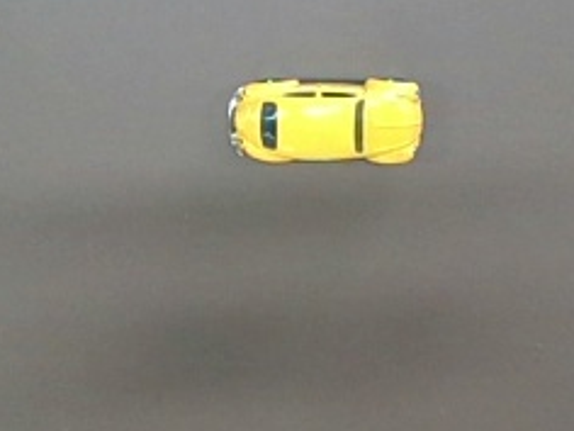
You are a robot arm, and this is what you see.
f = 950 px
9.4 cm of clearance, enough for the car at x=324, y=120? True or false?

True.

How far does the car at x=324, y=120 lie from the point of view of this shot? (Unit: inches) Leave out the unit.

20.4

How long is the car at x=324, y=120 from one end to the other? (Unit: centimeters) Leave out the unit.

11.0

